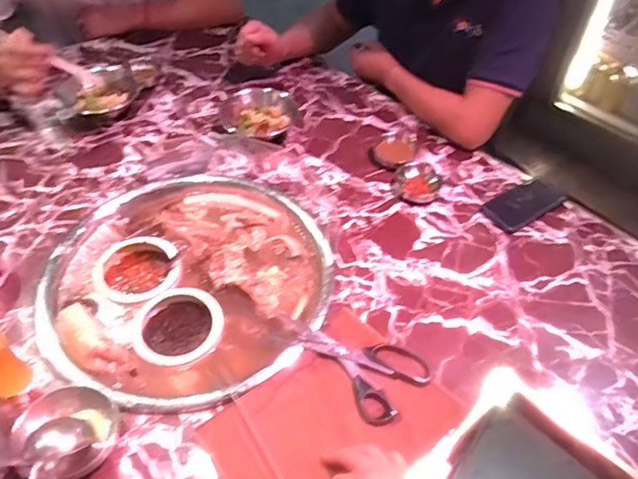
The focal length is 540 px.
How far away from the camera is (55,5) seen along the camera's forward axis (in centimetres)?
134.5

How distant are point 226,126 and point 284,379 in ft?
1.878

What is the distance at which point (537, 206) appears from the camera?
102.1cm

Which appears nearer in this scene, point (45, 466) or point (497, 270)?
point (45, 466)

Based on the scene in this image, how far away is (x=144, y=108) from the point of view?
1.165m

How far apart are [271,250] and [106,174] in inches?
14.21

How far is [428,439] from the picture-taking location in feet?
2.328

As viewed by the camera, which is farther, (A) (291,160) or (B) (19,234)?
(A) (291,160)

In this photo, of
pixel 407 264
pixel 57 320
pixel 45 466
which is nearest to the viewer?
pixel 45 466

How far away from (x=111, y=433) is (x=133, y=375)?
76 mm

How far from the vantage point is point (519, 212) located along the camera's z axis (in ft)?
3.387

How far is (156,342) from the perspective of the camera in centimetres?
81.5

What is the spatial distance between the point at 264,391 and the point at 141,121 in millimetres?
670

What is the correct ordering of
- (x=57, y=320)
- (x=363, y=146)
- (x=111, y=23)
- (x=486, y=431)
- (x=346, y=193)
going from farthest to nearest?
(x=111, y=23) > (x=363, y=146) > (x=346, y=193) > (x=57, y=320) > (x=486, y=431)

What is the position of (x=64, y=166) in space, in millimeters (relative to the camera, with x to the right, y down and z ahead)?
(-476, -136, 1058)

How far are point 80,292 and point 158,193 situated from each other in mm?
231

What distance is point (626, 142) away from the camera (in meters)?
2.417

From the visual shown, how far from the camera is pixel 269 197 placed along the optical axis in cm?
98.3

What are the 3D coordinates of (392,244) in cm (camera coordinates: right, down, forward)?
(12.7, 0.9, 92.8)

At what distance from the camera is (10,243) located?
92.9cm

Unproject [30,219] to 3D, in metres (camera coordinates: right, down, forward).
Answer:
(-0.492, -0.033, 0.968)

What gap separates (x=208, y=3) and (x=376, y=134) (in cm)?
63.7

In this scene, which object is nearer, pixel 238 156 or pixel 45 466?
pixel 45 466
